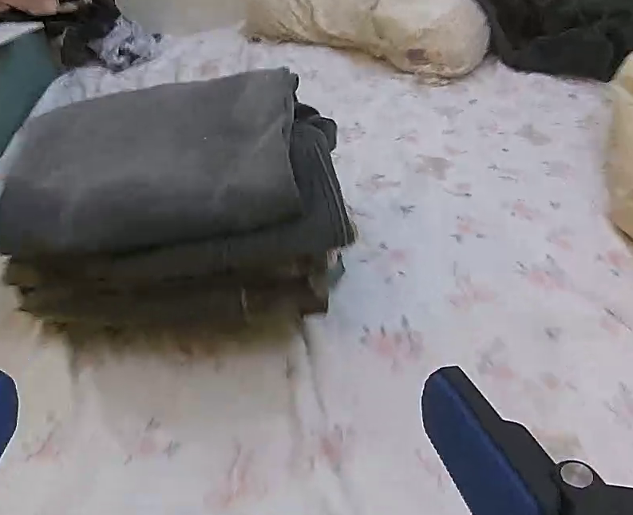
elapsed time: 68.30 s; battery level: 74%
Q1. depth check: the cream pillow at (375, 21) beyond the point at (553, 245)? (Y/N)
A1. Y

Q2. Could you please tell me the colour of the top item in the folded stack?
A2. Dark grey

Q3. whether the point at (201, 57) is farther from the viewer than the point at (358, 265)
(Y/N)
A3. Y

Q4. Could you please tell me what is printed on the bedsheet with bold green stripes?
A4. The sheet doesn't have bold green stripes; it is pale with a faded pinkish floral pattern.

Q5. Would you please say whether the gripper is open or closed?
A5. Open

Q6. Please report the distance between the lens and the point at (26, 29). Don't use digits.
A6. twenty-nine inches

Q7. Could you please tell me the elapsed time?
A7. The elapsed time is 68.30 s.

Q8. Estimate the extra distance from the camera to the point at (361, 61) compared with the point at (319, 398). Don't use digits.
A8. twenty-two inches

